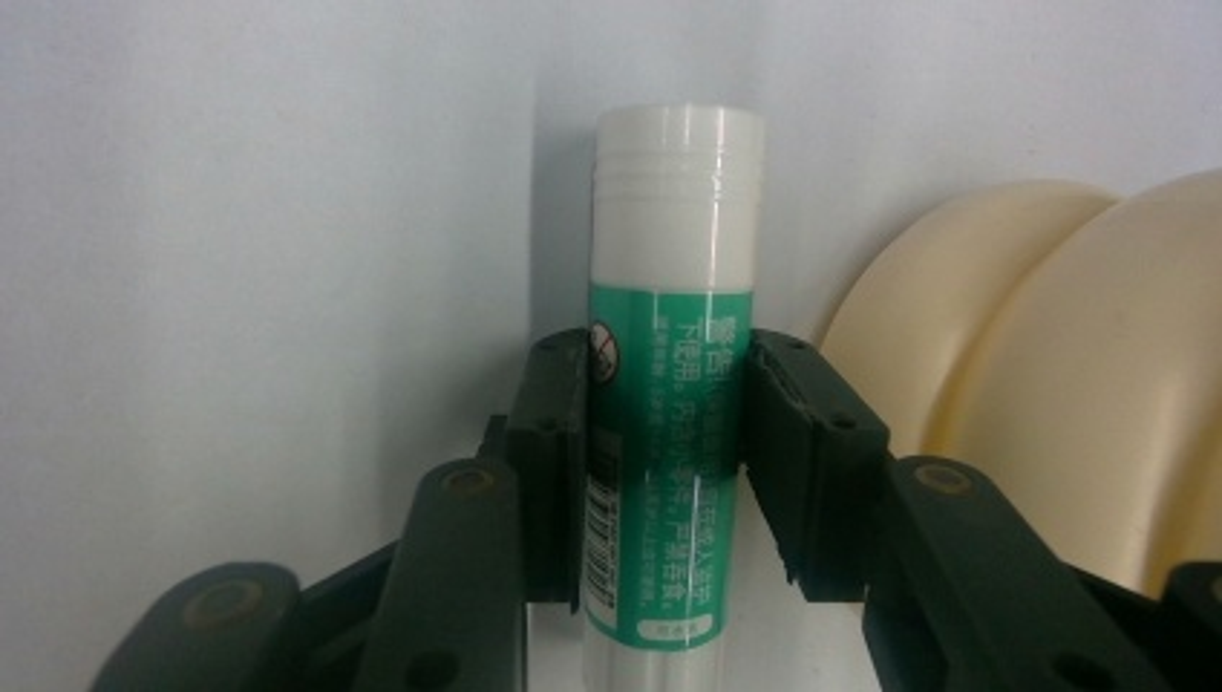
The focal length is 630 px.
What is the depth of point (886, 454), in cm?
7.0
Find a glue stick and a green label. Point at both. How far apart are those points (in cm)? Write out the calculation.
Glue stick: pixel (681, 151), depth ~ 7.8 cm
Green label: pixel (667, 338), depth ~ 8.2 cm
Gap across the image ~ 2.3 cm
Depth gap = 8.2 - 7.8 = 0.4 cm
Distance = sqrt(gap across the image**2 + depth gap**2) = sqrt(2.3**2 + 0.4**2) = 2.3 cm
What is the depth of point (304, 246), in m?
0.090
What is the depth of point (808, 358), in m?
0.087
